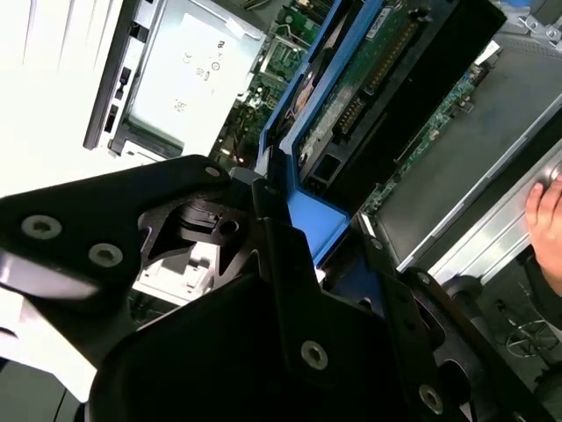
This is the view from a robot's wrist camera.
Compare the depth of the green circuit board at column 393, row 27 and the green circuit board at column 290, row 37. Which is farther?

green circuit board at column 290, row 37

